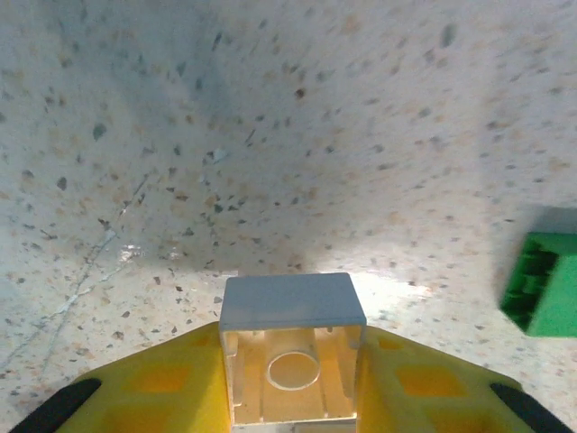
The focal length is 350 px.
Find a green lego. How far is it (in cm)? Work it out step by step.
Pixel: (539, 298)
Opposite edges: (538, 233), (538, 336)
Span in the image = 336 - 233 = 103 px
Physical span ≈ 3.4 cm
Distance from the camera = focal length * physical span / span in the image = 350 * 3.4 / 103 = 11.6 cm
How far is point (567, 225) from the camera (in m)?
0.12
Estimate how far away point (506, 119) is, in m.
0.10
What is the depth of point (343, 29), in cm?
8.8
